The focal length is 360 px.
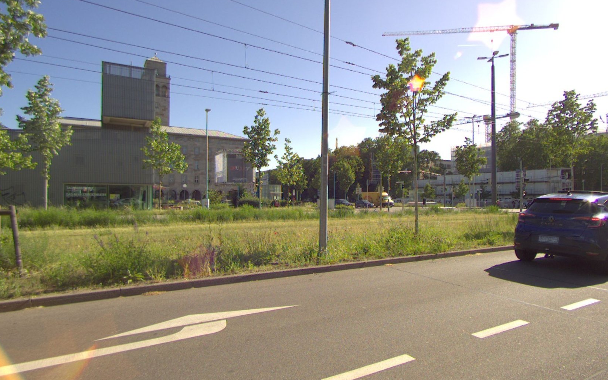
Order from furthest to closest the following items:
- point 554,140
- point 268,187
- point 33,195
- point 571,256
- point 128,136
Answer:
point 268,187, point 128,136, point 33,195, point 554,140, point 571,256

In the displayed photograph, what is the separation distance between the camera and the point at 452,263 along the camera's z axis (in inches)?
306

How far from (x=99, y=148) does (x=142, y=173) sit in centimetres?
423

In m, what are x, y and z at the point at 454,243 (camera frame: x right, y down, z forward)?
(3.94, 1.35, 9.72)

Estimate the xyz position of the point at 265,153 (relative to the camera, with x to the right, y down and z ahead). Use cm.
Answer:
(-220, -196, 2030)

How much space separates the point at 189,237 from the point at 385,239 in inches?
209

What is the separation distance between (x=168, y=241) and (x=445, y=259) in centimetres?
669

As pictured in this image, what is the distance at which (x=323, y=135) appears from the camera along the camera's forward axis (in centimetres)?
781

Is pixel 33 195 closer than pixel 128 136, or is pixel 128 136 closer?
pixel 33 195

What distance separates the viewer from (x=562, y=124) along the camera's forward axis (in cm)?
1695

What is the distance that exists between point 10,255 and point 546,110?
19.8 metres

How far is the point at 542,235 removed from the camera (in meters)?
7.63

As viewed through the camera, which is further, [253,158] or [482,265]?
[253,158]

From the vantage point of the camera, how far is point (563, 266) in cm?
776

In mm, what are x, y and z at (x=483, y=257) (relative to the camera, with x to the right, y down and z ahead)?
(4111, 1498, 8543)

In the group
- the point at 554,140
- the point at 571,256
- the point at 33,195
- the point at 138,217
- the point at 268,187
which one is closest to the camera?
the point at 571,256

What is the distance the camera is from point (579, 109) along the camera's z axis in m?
17.0

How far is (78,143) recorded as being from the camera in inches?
1249

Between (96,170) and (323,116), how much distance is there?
3119 cm

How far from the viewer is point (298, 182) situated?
213ft

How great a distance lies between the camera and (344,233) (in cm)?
1096

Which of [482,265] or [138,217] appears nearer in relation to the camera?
[482,265]

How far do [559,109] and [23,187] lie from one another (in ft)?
123
